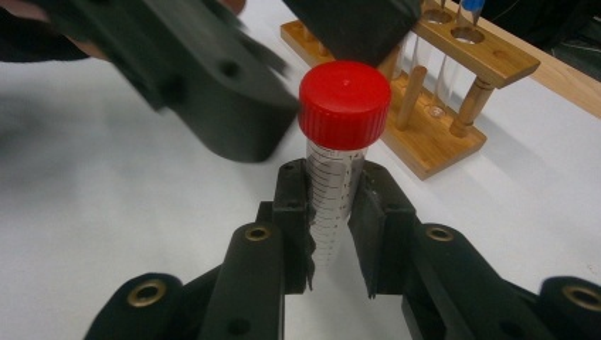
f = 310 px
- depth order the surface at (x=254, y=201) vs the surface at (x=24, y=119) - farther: The surface at (x=24, y=119).
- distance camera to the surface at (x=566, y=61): 139 cm.
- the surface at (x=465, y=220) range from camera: 22 cm.
